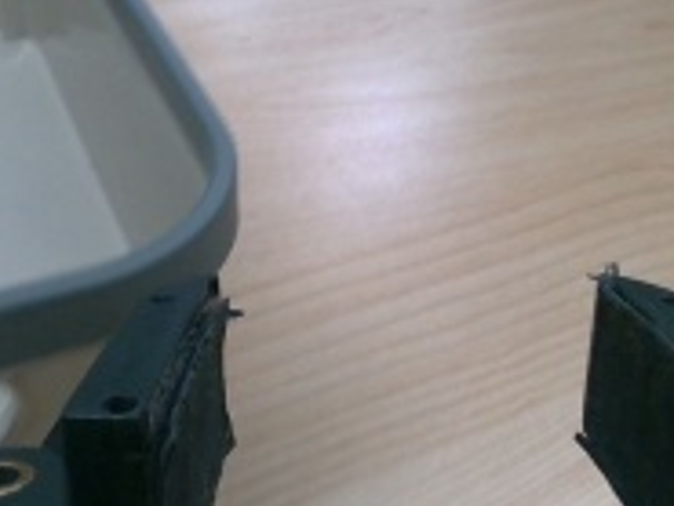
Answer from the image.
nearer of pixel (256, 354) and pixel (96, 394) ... Pixel (96, 394)
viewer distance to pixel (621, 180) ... 32.4 cm
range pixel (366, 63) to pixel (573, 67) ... 10.2 cm
